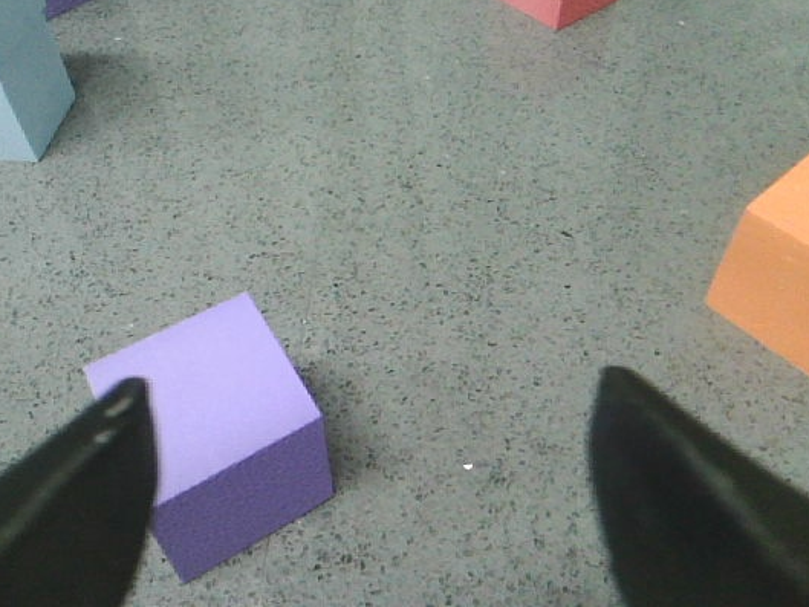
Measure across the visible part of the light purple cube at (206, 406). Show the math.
Real size ≈ 8.1 cm
Opposite edges: (169, 327), (266, 533)
Size in the image = √((266 - 169)² + (533 - 327)²) = 228 px
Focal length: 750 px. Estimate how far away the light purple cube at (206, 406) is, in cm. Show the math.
Depth = focal length × real size / size in the image = 750 × 8.1 / 228 = 26.6 cm
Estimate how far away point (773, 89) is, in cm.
44.8
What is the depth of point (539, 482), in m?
0.287
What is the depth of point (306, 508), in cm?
27.8
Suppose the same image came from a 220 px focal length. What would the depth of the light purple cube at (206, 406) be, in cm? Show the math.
Depth = focal length × real size / size in the image = 220 × 8.1 / 228 = 7.8 cm
